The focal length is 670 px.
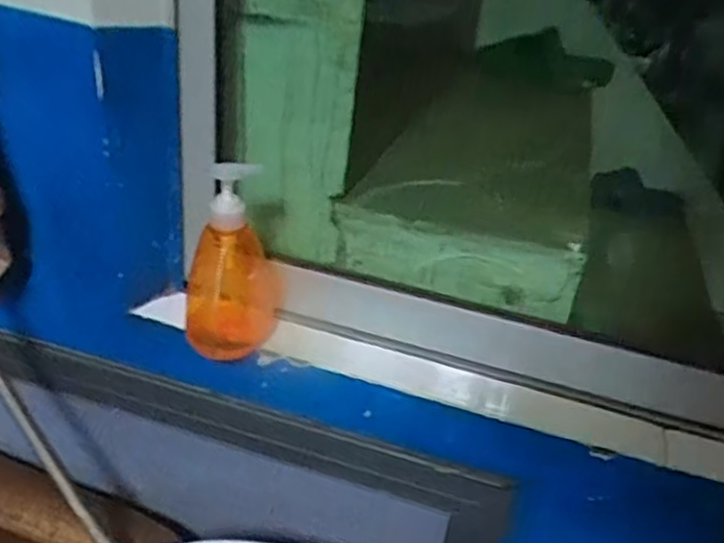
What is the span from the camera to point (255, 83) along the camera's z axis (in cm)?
64.7

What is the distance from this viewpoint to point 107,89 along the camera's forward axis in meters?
0.572

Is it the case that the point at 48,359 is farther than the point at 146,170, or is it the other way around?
the point at 48,359

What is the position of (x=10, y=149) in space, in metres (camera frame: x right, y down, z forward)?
(-0.321, -0.112, 0.614)

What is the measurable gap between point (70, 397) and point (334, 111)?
418 millimetres

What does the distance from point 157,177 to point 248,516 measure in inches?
15.02

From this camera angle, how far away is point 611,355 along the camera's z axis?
595 mm

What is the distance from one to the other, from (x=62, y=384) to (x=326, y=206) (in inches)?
13.37

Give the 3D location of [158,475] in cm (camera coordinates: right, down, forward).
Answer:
(-22.7, 22.8, 75.2)

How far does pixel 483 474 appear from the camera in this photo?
61.0 cm

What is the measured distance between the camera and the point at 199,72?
1.985 feet

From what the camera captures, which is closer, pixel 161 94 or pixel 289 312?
pixel 161 94

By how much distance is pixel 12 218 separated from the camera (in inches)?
25.41

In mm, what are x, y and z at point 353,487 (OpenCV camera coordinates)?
(-8, 206, 643)

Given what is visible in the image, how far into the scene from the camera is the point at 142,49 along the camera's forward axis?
22.65 inches

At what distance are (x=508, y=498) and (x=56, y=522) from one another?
1.507 feet

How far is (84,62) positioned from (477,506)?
0.520 metres

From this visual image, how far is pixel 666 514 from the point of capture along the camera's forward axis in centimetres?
58.2

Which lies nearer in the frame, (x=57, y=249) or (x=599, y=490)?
(x=599, y=490)

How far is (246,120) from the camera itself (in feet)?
2.180

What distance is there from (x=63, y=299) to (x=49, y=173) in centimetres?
13.4
